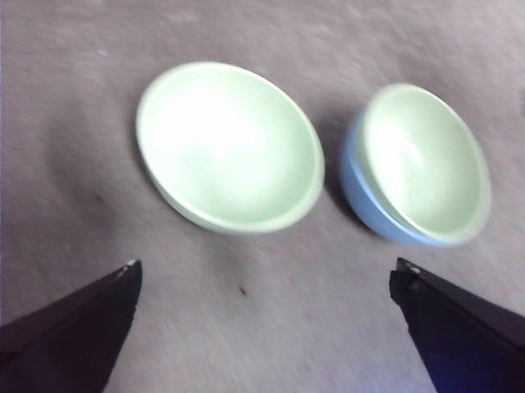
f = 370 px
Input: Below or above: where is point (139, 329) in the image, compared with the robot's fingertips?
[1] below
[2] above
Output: 1
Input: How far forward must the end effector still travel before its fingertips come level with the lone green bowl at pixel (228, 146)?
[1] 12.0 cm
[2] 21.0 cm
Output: 2
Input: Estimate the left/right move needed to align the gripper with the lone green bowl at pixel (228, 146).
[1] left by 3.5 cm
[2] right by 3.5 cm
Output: 1
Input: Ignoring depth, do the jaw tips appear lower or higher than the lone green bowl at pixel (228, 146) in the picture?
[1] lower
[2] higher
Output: 1
